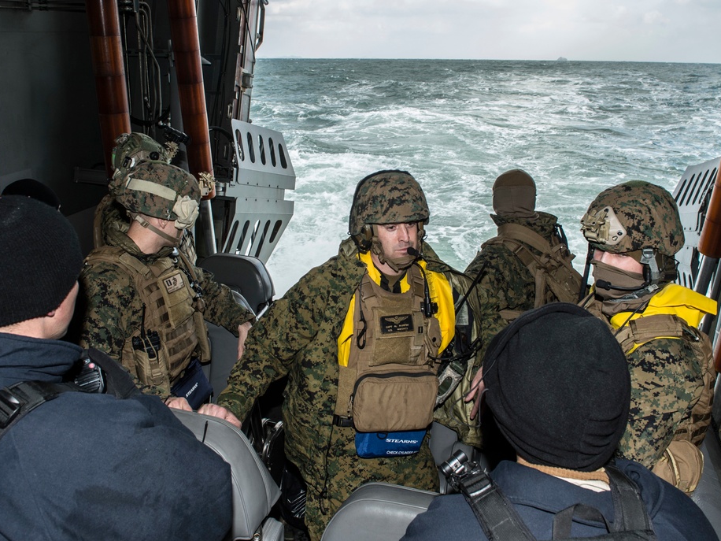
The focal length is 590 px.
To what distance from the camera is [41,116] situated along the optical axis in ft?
14.9

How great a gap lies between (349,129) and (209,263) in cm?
1192

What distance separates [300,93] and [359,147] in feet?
22.9

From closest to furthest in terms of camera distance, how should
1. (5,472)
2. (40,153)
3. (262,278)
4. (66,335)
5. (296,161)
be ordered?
(5,472)
(66,335)
(262,278)
(40,153)
(296,161)

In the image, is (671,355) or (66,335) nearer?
(671,355)

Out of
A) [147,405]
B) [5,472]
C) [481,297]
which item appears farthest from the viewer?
[481,297]

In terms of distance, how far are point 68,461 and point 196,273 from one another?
1668mm

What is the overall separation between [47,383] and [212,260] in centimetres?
234

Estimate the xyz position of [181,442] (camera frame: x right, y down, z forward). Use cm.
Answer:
(-35, 34, 115)

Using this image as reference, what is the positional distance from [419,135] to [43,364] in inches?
534

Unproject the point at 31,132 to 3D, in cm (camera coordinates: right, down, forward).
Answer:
(-248, -104, 440)

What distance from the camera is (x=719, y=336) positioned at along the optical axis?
3.36m

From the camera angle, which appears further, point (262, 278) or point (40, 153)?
point (40, 153)

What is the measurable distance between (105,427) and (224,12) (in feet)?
18.7

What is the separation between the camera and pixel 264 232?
6206 mm

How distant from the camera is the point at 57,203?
2.88 metres

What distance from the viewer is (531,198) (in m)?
3.43

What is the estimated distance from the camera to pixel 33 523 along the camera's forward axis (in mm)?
989

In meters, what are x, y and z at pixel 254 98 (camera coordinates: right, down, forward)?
(-3.37, -5.45, 18.66)

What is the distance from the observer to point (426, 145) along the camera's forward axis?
44.3ft

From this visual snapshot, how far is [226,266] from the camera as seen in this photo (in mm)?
3341

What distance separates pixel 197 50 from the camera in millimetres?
4899

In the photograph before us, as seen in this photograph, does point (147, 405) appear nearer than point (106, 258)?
Yes
